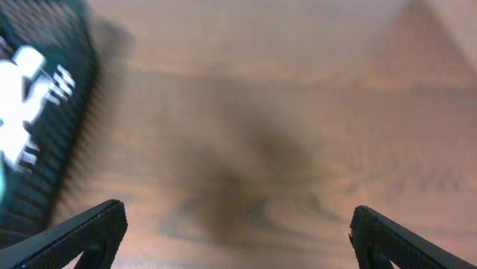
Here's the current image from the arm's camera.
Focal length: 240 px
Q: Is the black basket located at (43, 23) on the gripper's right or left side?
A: Pretty sure it's left.
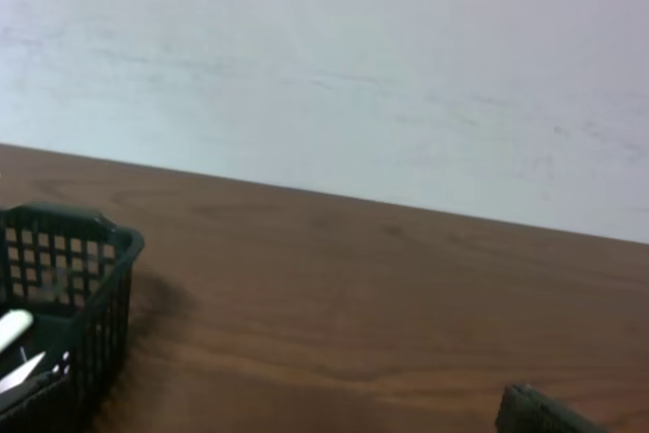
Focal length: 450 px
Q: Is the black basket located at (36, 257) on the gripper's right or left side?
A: Pretty sure it's left.
